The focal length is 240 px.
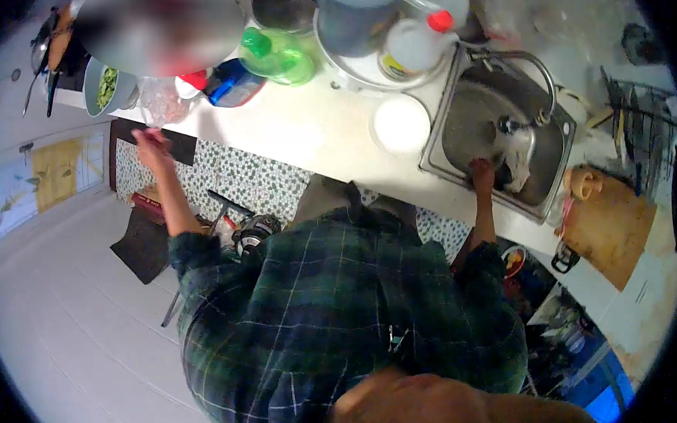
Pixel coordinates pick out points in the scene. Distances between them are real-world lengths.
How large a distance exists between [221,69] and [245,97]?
0.378ft

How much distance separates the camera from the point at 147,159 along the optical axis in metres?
0.35

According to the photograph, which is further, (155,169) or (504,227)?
(504,227)

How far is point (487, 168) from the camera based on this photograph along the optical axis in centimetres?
52.7

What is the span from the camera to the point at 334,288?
260 mm

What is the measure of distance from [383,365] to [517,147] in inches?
35.34

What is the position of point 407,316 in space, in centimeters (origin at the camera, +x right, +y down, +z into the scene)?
(7.4, 11.3, 22.9)

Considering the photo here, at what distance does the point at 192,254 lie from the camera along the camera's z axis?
374mm

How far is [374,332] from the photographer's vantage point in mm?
206

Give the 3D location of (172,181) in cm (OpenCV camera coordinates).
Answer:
(-32.4, -5.4, 38.0)

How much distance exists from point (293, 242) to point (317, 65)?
0.40m

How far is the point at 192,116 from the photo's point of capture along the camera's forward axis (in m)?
0.53

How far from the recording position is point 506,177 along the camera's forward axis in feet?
2.32

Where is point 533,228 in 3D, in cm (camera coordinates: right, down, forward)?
(67.2, 6.9, 61.1)

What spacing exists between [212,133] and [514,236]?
99.2cm

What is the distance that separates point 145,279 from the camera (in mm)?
956

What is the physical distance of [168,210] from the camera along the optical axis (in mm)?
368

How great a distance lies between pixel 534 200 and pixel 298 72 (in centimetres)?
92.8

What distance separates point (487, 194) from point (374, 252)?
0.40 meters
